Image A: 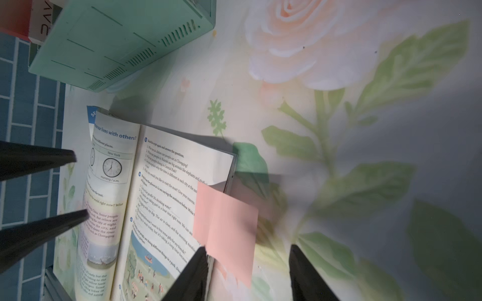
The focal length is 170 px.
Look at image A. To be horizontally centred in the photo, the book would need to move right.
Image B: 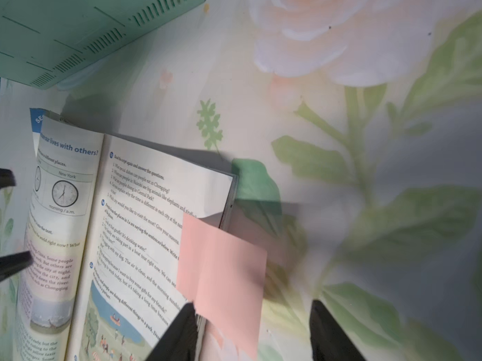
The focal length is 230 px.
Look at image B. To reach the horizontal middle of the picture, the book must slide right.
